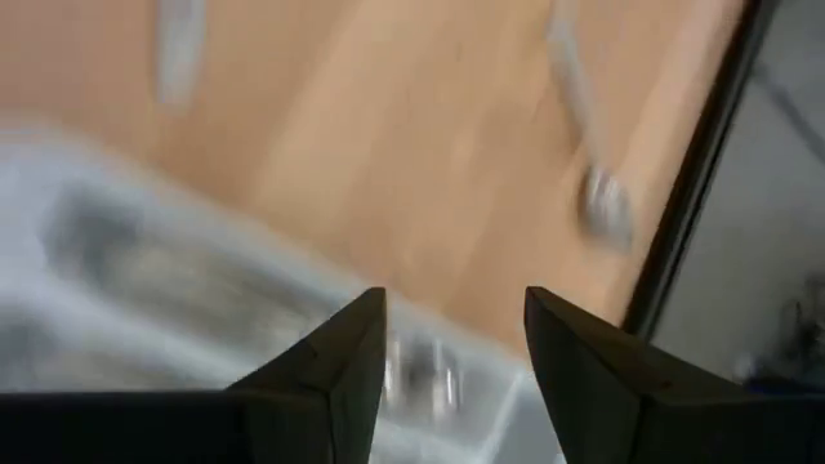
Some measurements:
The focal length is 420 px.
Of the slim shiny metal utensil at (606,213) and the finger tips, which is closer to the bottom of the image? the finger tips
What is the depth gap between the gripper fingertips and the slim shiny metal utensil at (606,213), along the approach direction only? around 8.0 in
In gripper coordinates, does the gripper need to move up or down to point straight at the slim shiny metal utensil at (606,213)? down
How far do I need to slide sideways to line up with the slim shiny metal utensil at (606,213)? 5.3 in right
